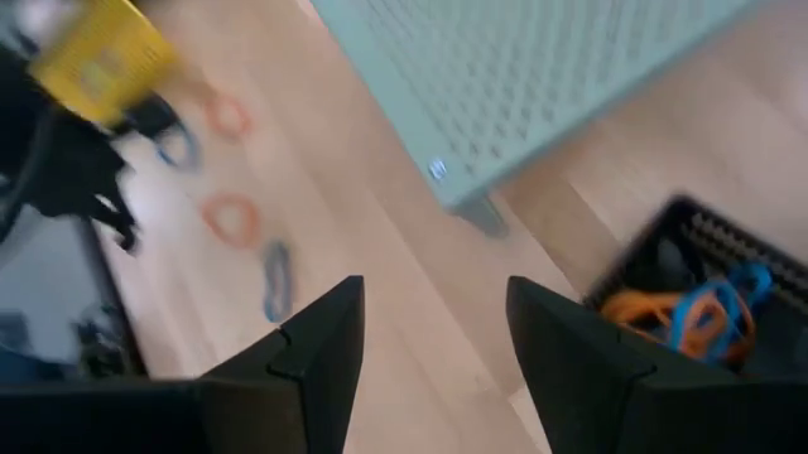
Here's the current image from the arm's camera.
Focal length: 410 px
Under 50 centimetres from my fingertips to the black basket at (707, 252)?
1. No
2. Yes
2. Yes
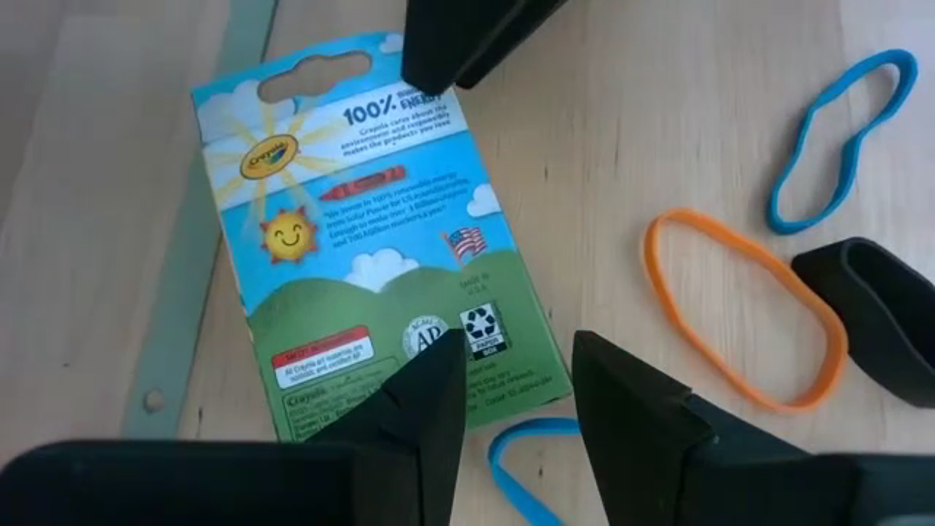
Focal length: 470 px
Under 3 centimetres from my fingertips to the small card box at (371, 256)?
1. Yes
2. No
2. No
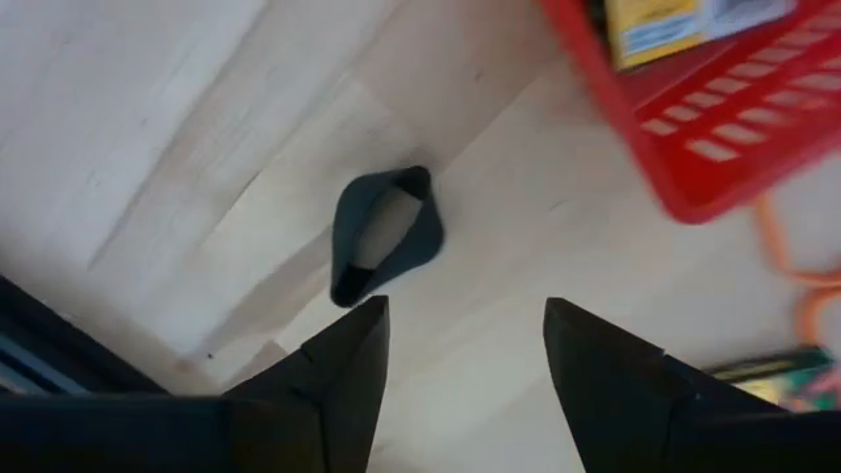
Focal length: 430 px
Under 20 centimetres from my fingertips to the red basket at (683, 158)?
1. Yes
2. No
1. Yes
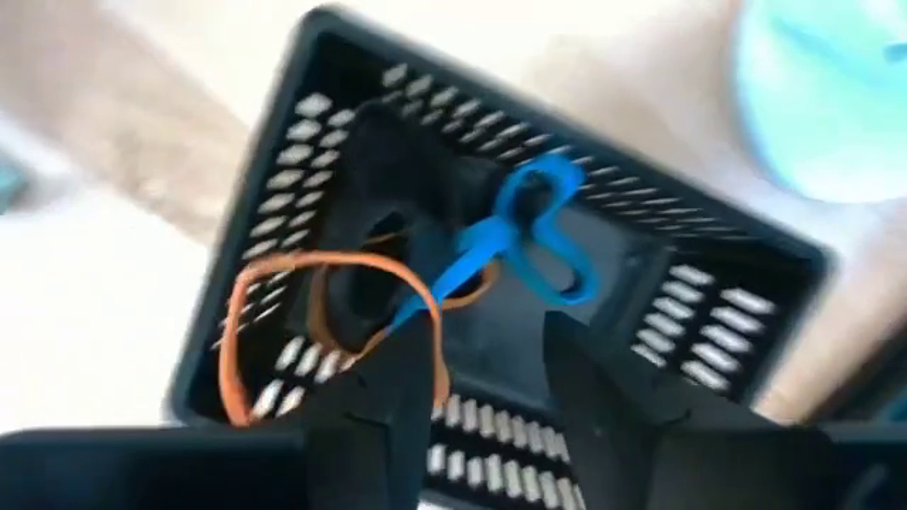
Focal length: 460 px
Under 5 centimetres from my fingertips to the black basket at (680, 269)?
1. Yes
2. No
2. No
